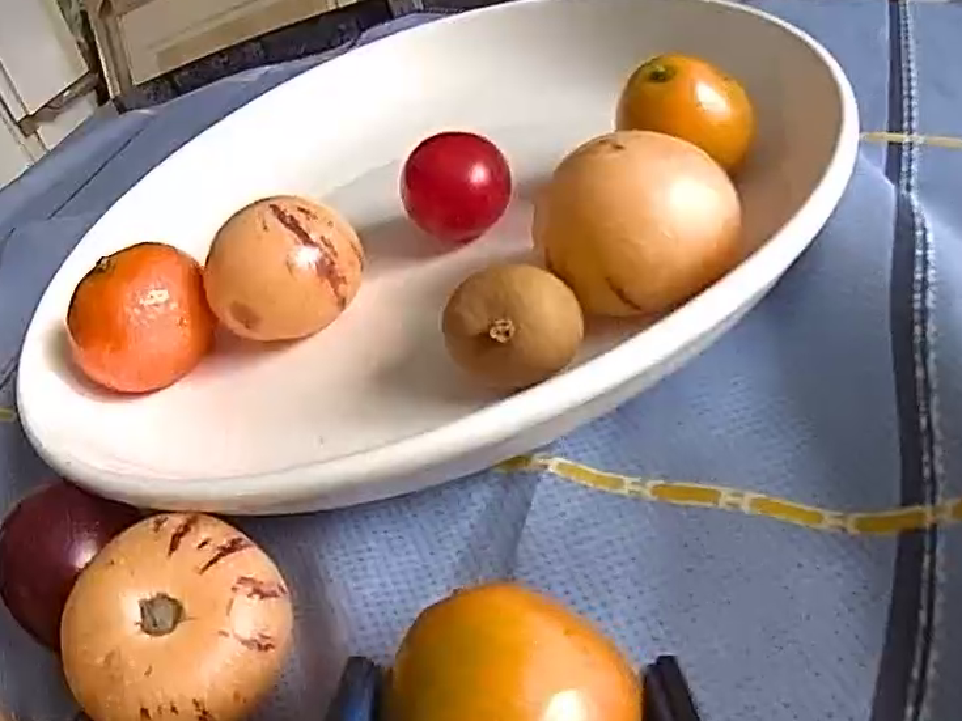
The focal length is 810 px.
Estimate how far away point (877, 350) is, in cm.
16.1
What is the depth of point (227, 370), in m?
0.219
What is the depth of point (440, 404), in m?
0.182
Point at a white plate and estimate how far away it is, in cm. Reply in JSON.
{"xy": [364, 408], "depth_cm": 19.0}
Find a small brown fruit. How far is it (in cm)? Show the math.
Location: (509, 319)
Endpoints: (451, 355), (574, 293)
Size in the image = sqrt((574 - 451)^2 + (355 - 293)^2) = 138 px
Physical size ≈ 2.8 cm
Depth = focal length * physical size / size in the image = 810 * 2.8 / 138 = 16.4 cm
